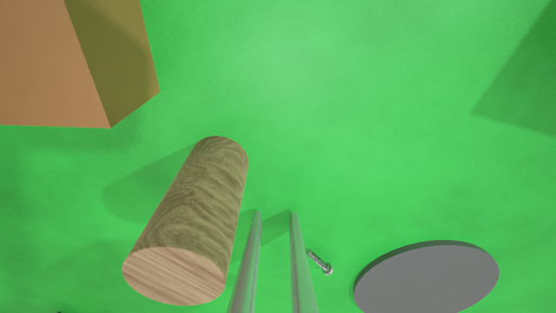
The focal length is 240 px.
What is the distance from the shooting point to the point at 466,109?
0.348 ft

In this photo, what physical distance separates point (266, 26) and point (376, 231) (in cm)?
12.8

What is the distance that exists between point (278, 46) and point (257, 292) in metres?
0.17

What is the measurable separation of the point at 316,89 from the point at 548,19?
86 millimetres

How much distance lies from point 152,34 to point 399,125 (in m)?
0.11

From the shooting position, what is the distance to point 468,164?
4.77 inches

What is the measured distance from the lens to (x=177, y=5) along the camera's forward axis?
8.6 cm

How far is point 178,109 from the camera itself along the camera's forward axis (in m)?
0.11

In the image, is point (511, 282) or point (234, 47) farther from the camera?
point (511, 282)

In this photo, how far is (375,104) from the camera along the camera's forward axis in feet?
0.34

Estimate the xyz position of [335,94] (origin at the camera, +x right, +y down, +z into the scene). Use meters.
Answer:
(0.025, -0.026, 0.103)

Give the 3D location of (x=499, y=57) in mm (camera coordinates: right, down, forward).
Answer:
(87, -39, 95)

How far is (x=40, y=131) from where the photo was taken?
0.11 meters

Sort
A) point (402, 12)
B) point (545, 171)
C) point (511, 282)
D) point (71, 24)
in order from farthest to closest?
point (511, 282), point (545, 171), point (402, 12), point (71, 24)

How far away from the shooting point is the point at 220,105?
106 millimetres

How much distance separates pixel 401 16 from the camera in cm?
8.7

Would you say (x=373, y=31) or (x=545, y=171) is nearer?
(x=373, y=31)
